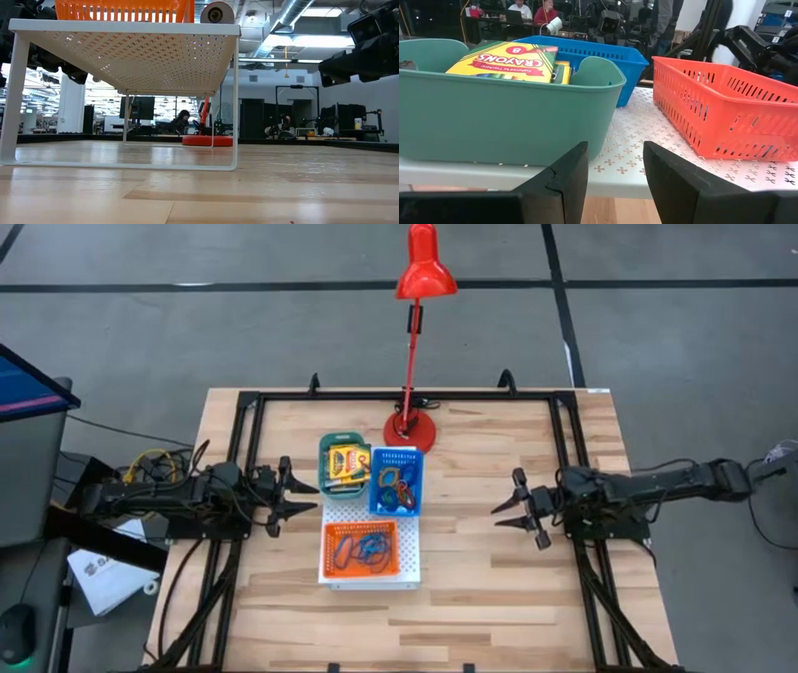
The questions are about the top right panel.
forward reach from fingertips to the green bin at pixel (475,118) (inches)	0.8
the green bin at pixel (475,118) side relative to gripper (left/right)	left
